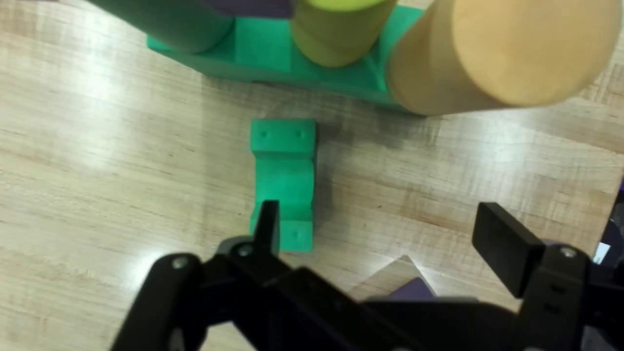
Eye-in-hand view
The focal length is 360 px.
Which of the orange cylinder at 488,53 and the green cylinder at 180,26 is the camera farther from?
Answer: The green cylinder lies farther out.
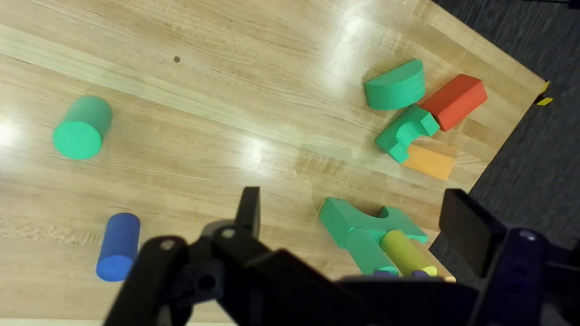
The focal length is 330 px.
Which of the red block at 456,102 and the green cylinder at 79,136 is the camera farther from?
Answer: The red block lies farther out.
